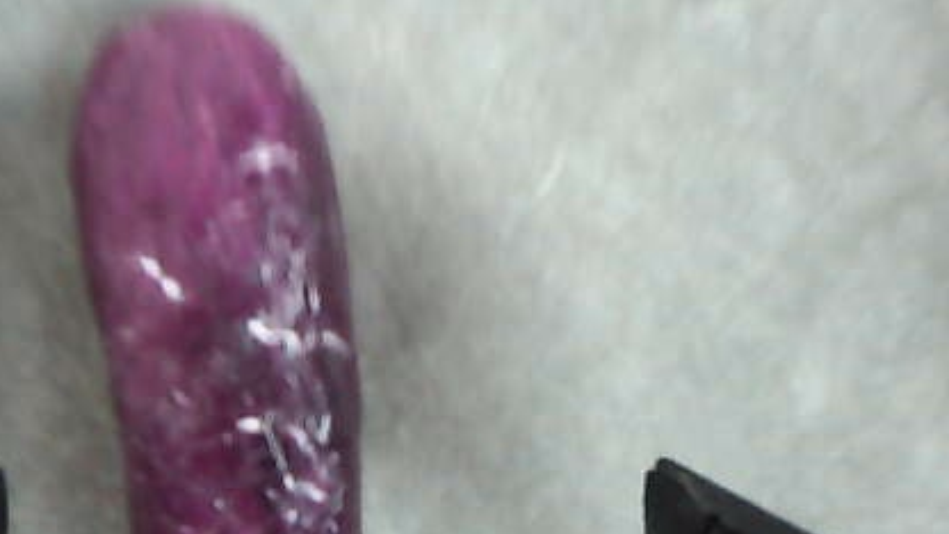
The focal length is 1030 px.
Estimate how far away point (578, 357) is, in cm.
18.3
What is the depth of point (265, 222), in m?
0.145
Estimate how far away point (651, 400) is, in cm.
18.3
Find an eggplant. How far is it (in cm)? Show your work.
Location: (245, 473)
Endpoints: (122, 438), (360, 409)
Apparent size = √((360 − 122)² + (438 − 409)²) = 240 px
Actual size ≈ 3.5 cm
Distance = focal length × actual size / apparent size = 1030 × 3.5 / 240 = 15.0 cm
